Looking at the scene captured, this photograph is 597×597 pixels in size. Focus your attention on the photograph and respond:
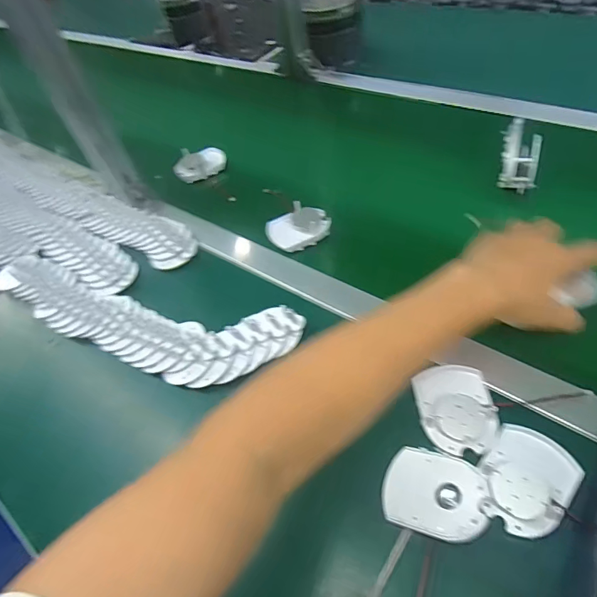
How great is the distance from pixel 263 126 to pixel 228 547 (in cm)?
77.4

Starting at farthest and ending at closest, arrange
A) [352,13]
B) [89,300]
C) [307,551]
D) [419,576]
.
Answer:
[352,13]
[89,300]
[307,551]
[419,576]

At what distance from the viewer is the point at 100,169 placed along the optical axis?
59.3 centimetres

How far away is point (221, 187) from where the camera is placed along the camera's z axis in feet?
2.654

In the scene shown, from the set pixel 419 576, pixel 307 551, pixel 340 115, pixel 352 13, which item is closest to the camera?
pixel 419 576

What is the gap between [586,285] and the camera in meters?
0.391

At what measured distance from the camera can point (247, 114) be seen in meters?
0.802

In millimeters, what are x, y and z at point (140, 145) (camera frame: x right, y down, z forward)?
(-237, -229, 624)

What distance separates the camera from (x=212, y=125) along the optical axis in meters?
0.750

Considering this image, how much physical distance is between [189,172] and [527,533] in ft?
2.001

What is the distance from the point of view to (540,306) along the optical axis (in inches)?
13.27

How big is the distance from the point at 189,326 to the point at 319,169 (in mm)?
585

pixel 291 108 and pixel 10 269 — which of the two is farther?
pixel 291 108

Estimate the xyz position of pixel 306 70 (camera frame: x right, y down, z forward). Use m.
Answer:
(0.015, -0.431, 0.791)

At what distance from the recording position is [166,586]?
0.650 feet

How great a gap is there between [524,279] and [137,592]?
0.330 m

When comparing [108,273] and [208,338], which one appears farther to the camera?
[108,273]

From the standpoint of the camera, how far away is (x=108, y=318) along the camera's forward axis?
489mm

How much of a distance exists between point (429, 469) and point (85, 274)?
18.61 inches

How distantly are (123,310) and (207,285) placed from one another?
0.115 metres

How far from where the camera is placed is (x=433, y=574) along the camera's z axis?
35.4 cm

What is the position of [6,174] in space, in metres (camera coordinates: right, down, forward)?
(-0.496, -0.211, 0.711)

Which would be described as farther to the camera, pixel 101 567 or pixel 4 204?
pixel 4 204
